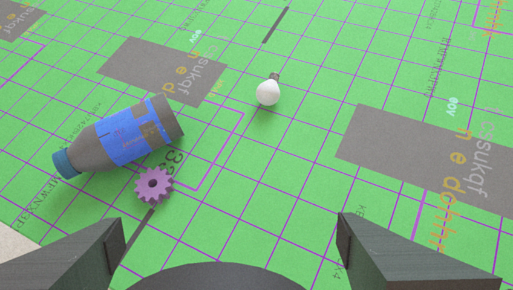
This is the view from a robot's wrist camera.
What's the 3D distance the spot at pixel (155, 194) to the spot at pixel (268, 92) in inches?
roughly 6.1 inches
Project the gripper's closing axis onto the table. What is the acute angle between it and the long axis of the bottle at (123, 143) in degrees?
roughly 26 degrees
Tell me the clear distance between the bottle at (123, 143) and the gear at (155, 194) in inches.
roughly 0.6 inches
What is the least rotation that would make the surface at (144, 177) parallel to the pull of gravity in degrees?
roughly 90 degrees
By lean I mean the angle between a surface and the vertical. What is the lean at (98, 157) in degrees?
roughly 32 degrees
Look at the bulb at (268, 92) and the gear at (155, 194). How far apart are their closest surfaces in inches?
roughly 4.7 inches
